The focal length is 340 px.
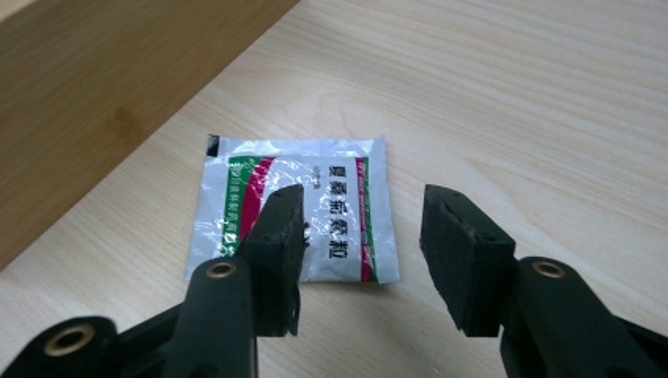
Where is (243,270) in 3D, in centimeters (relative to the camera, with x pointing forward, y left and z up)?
(6.7, 1.8, -1.6)

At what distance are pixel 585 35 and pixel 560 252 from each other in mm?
140

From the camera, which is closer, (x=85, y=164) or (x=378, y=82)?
(x=85, y=164)

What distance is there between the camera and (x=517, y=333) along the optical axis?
0.213ft

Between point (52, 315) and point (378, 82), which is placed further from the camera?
point (378, 82)

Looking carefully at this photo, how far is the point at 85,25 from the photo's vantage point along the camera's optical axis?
13.0 centimetres

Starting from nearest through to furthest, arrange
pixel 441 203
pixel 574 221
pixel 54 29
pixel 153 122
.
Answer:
1. pixel 441 203
2. pixel 54 29
3. pixel 574 221
4. pixel 153 122

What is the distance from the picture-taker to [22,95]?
12.3cm

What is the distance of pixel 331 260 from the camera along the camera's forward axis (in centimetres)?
12.9

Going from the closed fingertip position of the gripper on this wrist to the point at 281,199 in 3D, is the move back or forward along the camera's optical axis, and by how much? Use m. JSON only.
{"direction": "back", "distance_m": 0.021}

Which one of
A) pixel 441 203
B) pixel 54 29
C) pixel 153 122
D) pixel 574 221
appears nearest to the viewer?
pixel 441 203

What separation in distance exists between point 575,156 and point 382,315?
0.117 m

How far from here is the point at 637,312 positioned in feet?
0.408

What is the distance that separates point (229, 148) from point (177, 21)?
0.066 metres

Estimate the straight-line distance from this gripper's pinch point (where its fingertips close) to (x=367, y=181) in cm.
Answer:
3.6

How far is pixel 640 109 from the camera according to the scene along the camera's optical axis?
16.9cm

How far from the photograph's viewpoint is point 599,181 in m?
0.151

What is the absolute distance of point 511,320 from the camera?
0.067 m

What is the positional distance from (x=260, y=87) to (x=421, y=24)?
10.6 cm

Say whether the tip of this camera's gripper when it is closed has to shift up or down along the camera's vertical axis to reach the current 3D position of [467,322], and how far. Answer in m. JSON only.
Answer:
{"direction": "down", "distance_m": 0.022}

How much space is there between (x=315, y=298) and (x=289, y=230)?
66 millimetres

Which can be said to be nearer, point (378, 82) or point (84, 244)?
point (84, 244)

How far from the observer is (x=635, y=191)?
5.81 inches

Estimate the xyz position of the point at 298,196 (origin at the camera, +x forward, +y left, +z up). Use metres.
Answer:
(0.093, 0.009, -0.002)

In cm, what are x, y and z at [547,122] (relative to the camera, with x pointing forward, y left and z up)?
(16.8, -10.6, 3.3)

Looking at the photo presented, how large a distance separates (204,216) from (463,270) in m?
0.110

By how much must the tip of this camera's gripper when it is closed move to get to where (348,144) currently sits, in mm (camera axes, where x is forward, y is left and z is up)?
(49, 2, 28)
